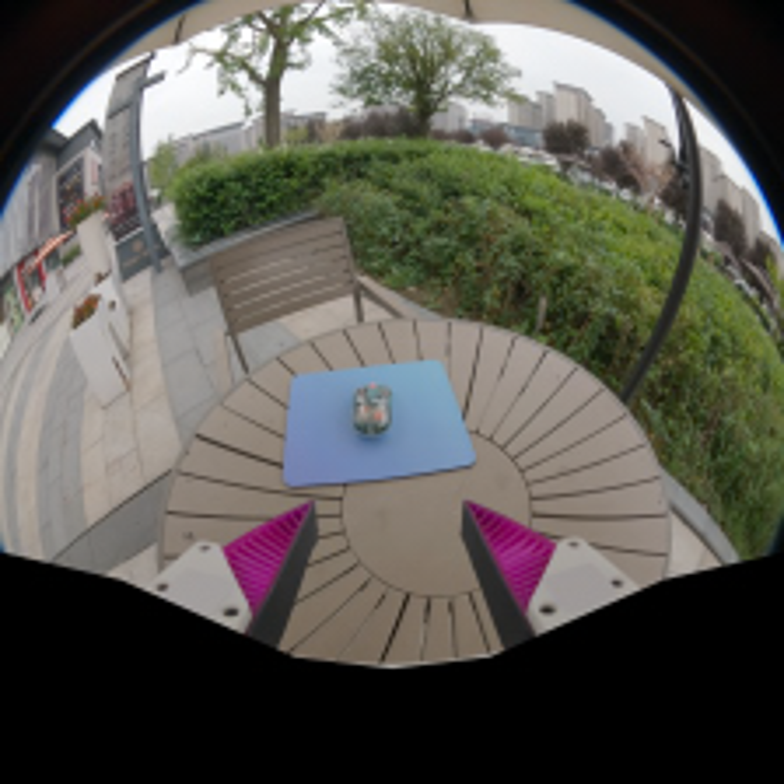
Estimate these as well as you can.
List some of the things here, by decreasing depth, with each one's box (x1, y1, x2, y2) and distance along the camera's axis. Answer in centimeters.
green hedge: [168, 140, 438, 245]; 221.8 cm
brown wooden chair: [210, 217, 413, 388]; 91.9 cm
blue mat: [284, 360, 476, 486]; 43.6 cm
small glass jar: [354, 385, 392, 438]; 43.3 cm

